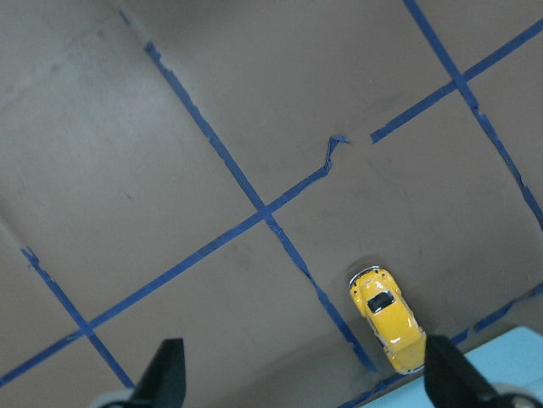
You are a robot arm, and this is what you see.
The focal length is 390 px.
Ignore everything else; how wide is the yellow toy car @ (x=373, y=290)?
1.6 in

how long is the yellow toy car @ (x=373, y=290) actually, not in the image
4.5 in

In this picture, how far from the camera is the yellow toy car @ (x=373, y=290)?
15.8 in

